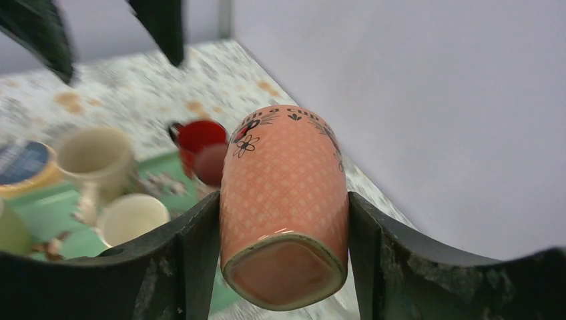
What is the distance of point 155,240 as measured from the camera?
8.5cm

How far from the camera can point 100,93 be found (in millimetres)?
651

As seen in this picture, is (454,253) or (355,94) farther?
(355,94)

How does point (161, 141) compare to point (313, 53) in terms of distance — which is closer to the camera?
point (161, 141)

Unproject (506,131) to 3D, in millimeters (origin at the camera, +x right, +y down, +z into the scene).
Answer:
(316, -45, 407)

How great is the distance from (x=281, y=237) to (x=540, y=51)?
0.44 meters

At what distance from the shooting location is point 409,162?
1.809ft

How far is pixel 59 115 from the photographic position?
59.0 centimetres

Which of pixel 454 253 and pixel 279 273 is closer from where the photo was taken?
pixel 454 253

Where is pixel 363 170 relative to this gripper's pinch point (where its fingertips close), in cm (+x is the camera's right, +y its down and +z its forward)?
(17.6, -0.2, 50.4)

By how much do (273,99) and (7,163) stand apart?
0.54 metres

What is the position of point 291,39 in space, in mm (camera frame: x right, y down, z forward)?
(13, -298, 694)

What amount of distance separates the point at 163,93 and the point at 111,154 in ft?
1.00

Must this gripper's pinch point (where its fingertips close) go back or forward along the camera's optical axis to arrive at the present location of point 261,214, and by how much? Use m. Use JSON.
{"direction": "back", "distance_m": 0.043}

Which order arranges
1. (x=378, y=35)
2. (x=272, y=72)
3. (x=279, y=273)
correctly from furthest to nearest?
(x=272, y=72), (x=378, y=35), (x=279, y=273)

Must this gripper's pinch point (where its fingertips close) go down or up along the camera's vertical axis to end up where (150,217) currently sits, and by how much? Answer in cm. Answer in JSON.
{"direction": "down", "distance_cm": 5.9}

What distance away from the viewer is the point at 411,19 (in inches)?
18.05

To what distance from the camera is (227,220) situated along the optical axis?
0.383ft

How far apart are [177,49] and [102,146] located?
262mm

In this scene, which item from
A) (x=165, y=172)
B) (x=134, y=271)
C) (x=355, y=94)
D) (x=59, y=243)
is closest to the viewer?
(x=134, y=271)

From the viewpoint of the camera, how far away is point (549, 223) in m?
0.41

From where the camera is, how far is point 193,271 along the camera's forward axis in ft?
0.32

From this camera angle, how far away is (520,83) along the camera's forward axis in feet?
1.24

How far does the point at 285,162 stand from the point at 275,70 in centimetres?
71.5

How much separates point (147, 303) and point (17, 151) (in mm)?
582

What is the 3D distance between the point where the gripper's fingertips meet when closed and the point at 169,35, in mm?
182

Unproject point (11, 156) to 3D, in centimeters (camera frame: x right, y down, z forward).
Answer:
(-44.8, -1.1, 46.7)
